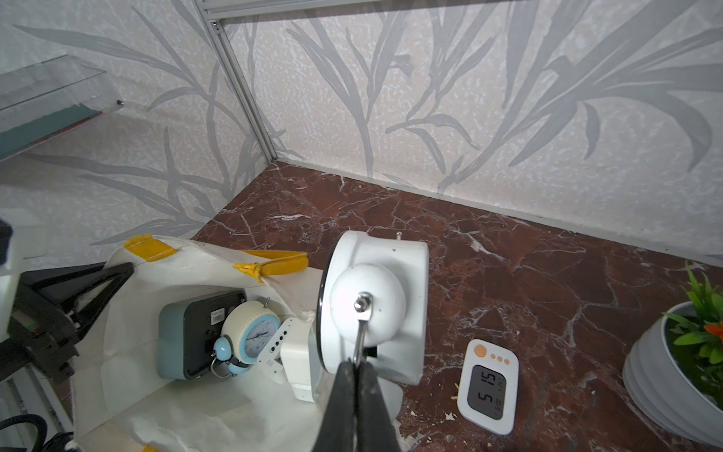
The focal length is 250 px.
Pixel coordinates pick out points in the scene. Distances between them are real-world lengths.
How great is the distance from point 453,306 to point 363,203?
1.043 ft

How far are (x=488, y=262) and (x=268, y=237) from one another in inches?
19.71

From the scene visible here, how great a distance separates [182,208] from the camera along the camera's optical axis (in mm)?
711

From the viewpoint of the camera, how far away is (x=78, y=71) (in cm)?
45.6

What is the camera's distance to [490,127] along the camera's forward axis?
498 millimetres

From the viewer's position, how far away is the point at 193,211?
2.423 feet

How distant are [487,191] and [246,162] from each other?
720 mm

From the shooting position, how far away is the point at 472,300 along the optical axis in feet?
1.493

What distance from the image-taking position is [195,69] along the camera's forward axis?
2.132 ft

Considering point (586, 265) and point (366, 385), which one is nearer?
point (366, 385)

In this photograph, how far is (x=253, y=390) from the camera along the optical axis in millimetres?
386

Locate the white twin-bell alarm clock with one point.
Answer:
(381,313)

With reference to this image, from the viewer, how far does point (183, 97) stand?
0.645 metres

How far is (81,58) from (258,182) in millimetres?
420

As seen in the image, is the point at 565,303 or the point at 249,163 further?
the point at 249,163

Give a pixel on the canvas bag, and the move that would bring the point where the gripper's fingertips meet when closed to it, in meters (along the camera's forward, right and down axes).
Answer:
(204, 415), offset (0.235, -0.194, 0.177)

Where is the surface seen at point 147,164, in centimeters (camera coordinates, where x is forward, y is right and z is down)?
(61.8, -49.9, -14.2)

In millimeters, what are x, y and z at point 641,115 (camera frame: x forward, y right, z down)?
(382, 434, -157)

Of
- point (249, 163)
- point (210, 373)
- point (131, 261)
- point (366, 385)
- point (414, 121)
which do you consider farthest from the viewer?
point (249, 163)
